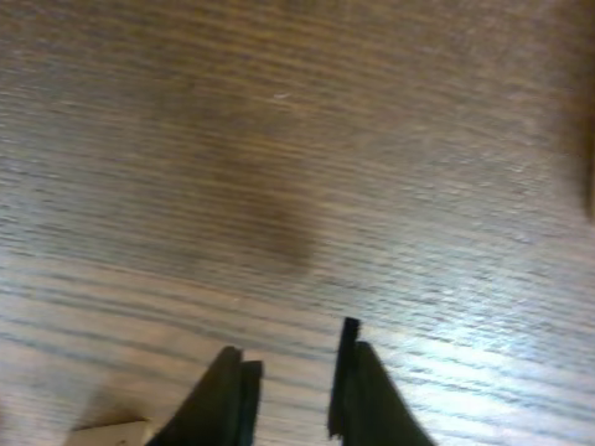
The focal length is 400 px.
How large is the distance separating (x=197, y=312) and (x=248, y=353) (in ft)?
0.069

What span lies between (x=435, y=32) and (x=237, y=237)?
0.069 metres

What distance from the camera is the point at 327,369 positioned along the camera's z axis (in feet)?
0.420

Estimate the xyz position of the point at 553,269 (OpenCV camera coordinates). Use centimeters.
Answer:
(7.2, 1.3, 11.8)

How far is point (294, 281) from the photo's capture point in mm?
116

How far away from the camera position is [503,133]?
0.102m

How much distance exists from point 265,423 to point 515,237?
0.097m

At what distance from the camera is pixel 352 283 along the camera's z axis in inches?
4.59

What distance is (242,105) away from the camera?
97mm

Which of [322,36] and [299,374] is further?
[299,374]

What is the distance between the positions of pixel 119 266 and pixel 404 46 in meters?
0.094

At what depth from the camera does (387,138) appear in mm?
101

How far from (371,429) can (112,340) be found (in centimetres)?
9.1

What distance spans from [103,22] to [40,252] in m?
0.064

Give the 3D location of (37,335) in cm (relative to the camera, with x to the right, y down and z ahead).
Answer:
(-8.1, 3.5, 11.9)

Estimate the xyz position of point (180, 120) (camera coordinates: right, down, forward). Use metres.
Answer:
(-0.029, -0.025, 0.097)

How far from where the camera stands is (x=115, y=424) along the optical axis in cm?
13.4

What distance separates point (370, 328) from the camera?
123 mm

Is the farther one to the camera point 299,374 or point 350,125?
point 299,374

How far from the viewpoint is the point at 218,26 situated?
3.54 inches
